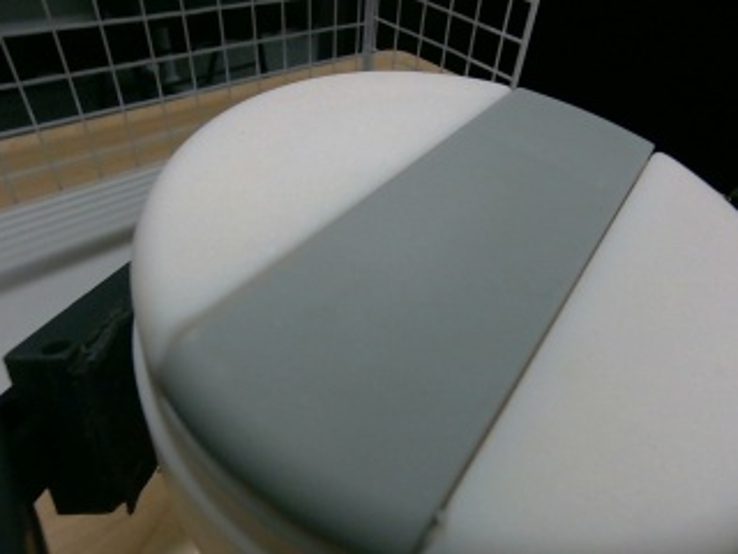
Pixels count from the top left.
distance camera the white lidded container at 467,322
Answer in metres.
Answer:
0.061 metres.
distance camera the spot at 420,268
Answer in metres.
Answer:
0.066 metres.
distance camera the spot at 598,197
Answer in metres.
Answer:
0.078 metres.
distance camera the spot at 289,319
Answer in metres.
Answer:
0.059 metres.
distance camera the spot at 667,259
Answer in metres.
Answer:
0.071 metres.
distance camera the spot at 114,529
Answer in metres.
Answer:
0.201 metres.
